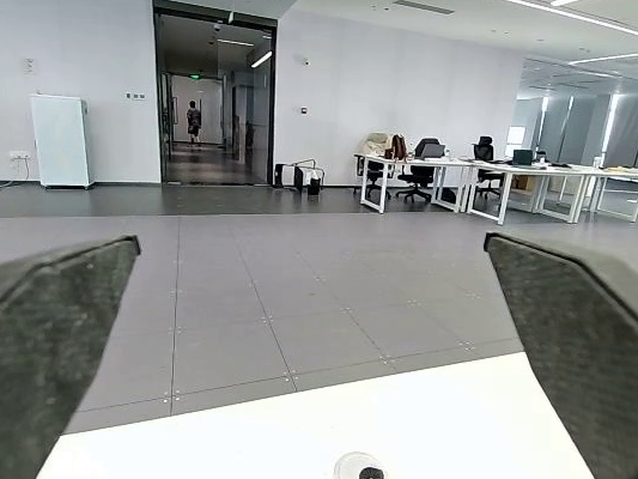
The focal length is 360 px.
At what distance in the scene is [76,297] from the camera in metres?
0.08

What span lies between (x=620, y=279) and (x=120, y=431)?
0.52m

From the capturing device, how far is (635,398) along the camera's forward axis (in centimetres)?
5.1

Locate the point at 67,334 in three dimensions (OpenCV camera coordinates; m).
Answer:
(-0.049, 0.019, 0.074)

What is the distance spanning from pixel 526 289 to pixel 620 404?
0.093 ft

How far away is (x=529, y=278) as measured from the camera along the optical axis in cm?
7.6

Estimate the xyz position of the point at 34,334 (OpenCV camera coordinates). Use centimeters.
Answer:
(-4.9, 1.7, 6.6)

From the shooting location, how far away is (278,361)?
170.0cm

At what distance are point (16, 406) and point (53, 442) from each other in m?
0.01

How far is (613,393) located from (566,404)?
0.01m

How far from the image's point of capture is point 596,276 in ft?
0.19

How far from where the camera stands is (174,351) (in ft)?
5.67

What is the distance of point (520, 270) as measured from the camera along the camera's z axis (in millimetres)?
80

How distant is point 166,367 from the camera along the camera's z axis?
63.64 inches

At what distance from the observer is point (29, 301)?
0.210 feet

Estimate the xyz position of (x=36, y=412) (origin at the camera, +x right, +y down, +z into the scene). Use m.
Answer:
(-0.050, 0.031, 0.067)
